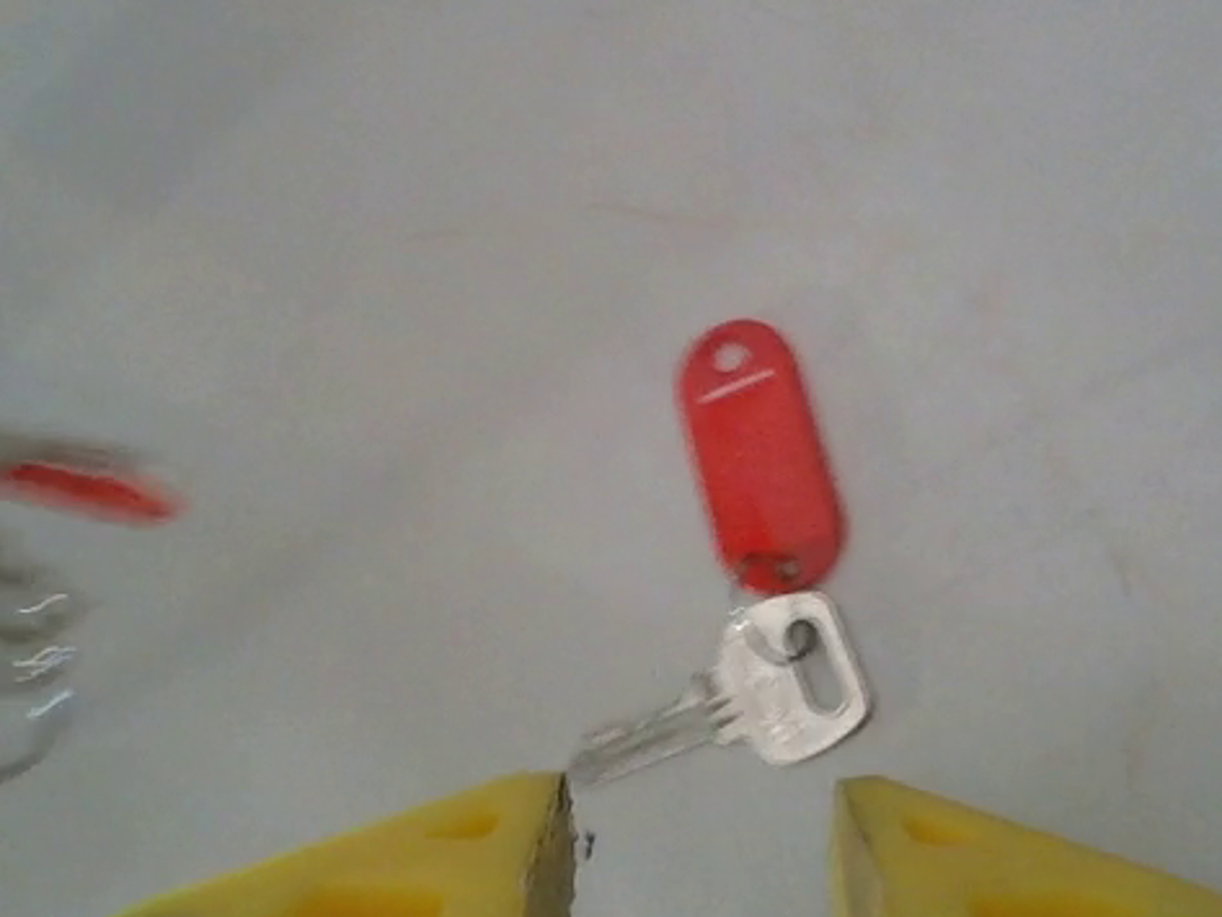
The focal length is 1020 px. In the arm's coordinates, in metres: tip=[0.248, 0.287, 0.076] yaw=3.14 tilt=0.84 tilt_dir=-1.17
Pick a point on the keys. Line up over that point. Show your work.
Keys: pixel (776, 701)
Where the gripper would land: (871, 802)
Gap right in the image ~ -0.014 m
Gap up in the image ~ 0.014 m
Image right, in the arm's axes = (cos(yaw), sin(yaw)) = (cos(3.14), sin(3.14)) = (-1.000, 0.002)
Image up, in the arm's axes = (-sin(yaw), cos(yaw)) = (-0.002, -1.000)
Move = gap right * image right + gap up * image up = -0.014 * (-1.000, 0.002) + 0.014 * (-0.002, -1.000) = (0.014, -0.014) m
New position = tip + move = (0.248, 0.287) + (0.014, -0.014) = (0.262, 0.273) m
Distance to move = sqrt(0.014**2 + (-0.014)**2) = 0.01980 m
Lined up to begin with (within 0.02 m)? 0.01980 < 0.02, so yes
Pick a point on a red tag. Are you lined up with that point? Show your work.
Red tag: pixel (758, 461)
Where the gripper would land: (871, 802)
Gap right in the image ~ -0.016 m
Gap up in the image ~ 0.053 m
Image right, in the arm's axes = (cos(yaw), sin(yaw)) = (cos(3.14), sin(3.14)) = (-1.000, 0.002)
Image up, in the arm's axes = (-sin(yaw), cos(yaw)) = (-0.002, -1.000)
Move = gap right * image right + gap up * image up = -0.016 * (-1.000, 0.002) + 0.053 * (-0.002, -1.000) = (0.016, -0.053) m
New position = tip + move = (0.248, 0.287) + (0.016, -0.053) = (0.264, 0.234) m
Distance to move = sqrt(0.016**2 + (-0.053)**2) = 0.055 m
Lined up (within 0.02 m)? 0.055 >= 0.02, so no
